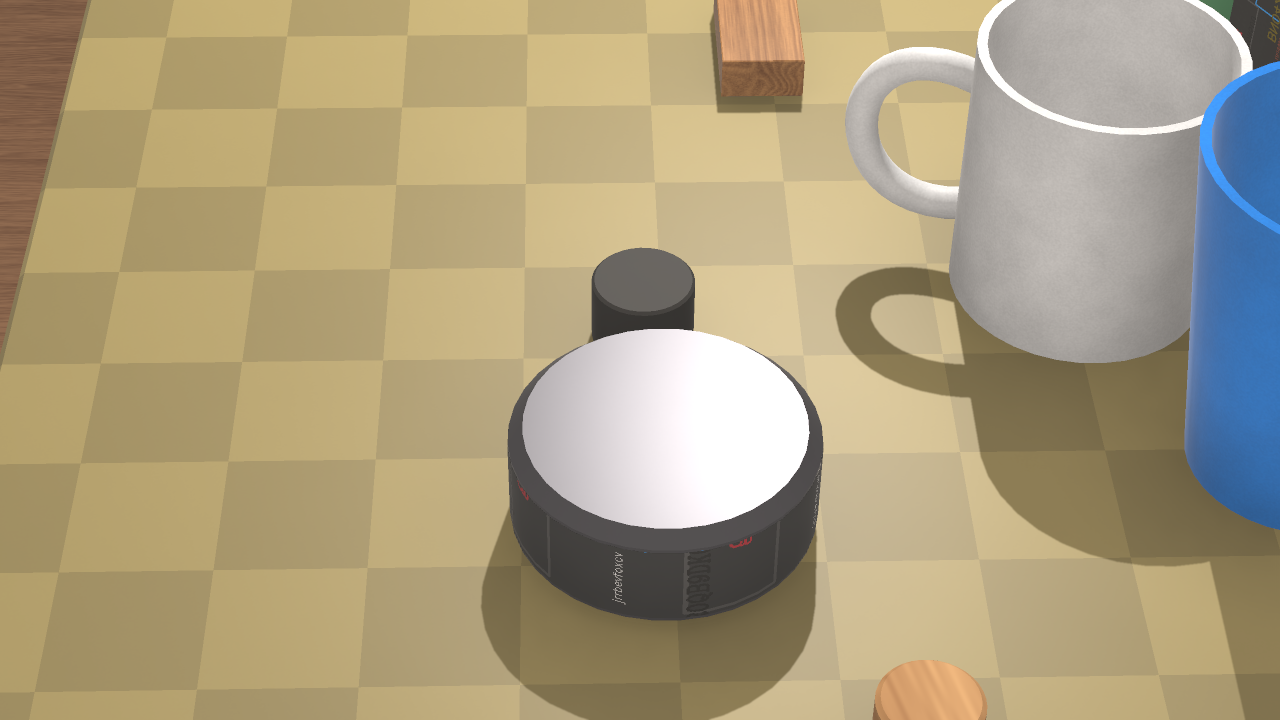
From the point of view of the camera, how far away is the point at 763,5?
32.70 inches

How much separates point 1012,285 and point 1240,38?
0.096 metres

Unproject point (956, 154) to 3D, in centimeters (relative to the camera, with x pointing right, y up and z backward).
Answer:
(10.4, 6.7, -79.4)

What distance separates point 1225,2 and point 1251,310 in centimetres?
20.4

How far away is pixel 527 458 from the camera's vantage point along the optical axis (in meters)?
0.640

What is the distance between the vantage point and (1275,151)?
663 mm

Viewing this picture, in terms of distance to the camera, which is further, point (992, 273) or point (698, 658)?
point (992, 273)

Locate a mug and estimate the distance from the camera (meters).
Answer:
(1061, 189), 0.680 meters

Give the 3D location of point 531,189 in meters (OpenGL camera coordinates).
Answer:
(-0.035, 0.055, -0.779)

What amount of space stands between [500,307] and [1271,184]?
22.9 centimetres

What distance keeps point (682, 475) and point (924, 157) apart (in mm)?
202

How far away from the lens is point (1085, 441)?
696mm

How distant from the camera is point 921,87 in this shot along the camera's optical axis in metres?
0.821

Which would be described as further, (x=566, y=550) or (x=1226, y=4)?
(x=1226, y=4)

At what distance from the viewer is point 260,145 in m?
0.794

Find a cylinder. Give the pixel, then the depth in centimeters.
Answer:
[642, 293], 70.9 centimeters

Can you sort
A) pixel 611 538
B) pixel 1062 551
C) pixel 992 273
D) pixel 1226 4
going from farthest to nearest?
pixel 1226 4 > pixel 992 273 > pixel 1062 551 > pixel 611 538

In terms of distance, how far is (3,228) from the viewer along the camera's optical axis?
2.116 m

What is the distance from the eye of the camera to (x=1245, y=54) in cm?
69.1
